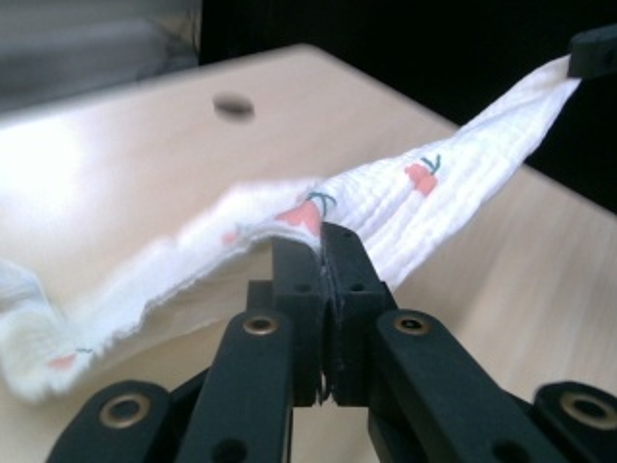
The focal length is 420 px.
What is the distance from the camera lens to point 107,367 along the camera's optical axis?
239 millimetres

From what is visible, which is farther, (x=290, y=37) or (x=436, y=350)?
(x=290, y=37)

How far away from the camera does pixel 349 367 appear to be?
7.9 cm

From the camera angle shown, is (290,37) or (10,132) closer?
(10,132)

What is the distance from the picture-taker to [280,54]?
2.027 feet

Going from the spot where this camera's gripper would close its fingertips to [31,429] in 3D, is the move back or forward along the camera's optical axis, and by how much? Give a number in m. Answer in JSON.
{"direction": "forward", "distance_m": 0.093}

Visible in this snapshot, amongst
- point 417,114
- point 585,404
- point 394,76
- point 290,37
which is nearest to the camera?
point 585,404

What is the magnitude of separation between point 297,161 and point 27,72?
1658 millimetres

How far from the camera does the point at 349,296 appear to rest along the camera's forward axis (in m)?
0.077

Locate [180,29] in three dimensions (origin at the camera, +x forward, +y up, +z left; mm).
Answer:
(2084, 1032, 658)

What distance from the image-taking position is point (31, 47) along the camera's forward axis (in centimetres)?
167.6

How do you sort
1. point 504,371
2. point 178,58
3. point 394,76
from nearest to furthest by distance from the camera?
point 504,371
point 394,76
point 178,58

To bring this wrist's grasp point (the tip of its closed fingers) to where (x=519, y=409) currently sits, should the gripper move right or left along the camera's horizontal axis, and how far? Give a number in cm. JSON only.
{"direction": "right", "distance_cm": 2.7}

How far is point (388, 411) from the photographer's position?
0.238 ft

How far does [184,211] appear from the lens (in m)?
0.348

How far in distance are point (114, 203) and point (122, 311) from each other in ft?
0.372

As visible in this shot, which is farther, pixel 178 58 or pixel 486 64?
pixel 178 58

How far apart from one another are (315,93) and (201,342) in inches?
15.64

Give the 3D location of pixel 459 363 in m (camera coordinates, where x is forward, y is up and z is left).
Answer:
(0.063, -0.019, -0.022)

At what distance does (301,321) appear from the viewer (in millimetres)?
79

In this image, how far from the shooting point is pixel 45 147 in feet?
1.165

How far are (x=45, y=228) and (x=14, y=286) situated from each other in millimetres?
55

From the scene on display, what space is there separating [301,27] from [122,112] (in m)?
0.880

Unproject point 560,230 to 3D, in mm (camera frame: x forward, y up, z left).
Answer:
(478, 1, -272)

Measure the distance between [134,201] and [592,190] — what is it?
0.838 meters

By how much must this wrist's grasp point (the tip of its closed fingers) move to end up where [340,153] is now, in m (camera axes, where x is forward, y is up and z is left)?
(0.361, 0.095, -0.035)

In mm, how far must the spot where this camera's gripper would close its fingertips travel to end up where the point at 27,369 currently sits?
204
